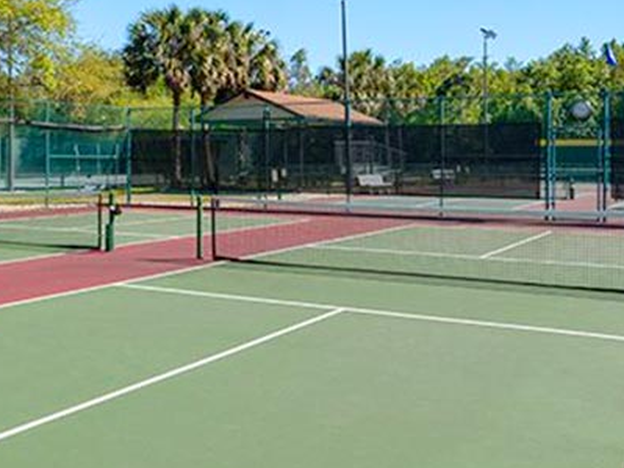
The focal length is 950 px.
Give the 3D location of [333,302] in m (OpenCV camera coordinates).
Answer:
(0.26, 0.80, 11.10)

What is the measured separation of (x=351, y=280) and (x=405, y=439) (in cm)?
723

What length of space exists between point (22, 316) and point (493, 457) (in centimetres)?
644

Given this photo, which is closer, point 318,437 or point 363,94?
point 318,437

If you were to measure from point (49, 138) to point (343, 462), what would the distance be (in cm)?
2714

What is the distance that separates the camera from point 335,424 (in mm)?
6101

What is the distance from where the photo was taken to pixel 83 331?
9.46 meters

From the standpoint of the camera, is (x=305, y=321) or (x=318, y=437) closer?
(x=318, y=437)

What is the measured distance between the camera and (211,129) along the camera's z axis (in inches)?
1380

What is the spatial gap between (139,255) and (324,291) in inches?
207

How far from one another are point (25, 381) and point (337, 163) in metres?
24.0

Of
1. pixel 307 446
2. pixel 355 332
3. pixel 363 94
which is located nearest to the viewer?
pixel 307 446

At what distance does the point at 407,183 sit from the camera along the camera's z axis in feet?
94.0

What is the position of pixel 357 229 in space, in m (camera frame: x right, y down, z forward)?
(1.02, -0.10, 21.45)

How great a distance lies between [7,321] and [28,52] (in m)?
21.6

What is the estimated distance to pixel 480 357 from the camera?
8.04 meters

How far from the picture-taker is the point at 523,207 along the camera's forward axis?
88.7 ft

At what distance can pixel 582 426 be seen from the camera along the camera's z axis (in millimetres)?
5964

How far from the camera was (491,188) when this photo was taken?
26.5 meters

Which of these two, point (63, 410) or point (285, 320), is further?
point (285, 320)

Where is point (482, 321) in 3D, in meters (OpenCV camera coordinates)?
(1.77, 0.91, 9.77)

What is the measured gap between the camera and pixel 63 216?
26.2 meters

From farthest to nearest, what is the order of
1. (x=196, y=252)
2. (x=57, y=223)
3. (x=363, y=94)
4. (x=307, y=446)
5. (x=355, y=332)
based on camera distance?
(x=363, y=94) > (x=57, y=223) > (x=196, y=252) > (x=355, y=332) > (x=307, y=446)
